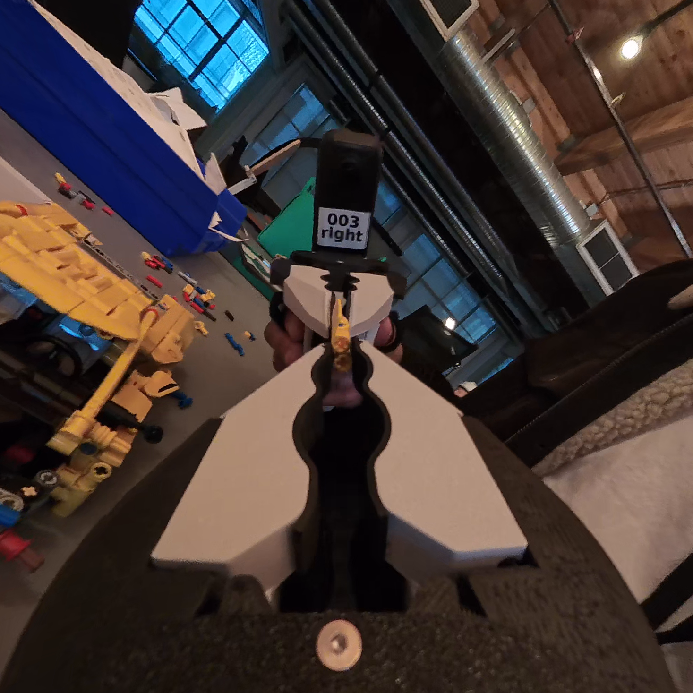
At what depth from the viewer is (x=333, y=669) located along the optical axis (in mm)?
44

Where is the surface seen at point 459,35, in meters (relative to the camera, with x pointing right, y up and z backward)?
(0.883, 2.361, -3.176)

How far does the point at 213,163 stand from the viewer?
0.50m

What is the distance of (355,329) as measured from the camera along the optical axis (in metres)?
0.18

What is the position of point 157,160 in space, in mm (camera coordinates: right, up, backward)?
(-217, 209, -462)

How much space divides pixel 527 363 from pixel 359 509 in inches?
8.22

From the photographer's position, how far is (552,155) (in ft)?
13.62

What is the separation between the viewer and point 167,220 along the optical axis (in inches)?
18.83

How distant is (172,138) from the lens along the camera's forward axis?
532mm

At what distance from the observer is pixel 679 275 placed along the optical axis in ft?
1.10

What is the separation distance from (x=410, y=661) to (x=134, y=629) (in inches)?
1.54

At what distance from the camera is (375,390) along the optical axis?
10.5 cm

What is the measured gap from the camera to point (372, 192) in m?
0.29

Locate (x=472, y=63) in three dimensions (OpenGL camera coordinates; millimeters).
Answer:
(1006, 2210, -3246)

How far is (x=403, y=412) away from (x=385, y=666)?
5.8 centimetres

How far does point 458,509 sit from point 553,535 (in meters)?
0.02
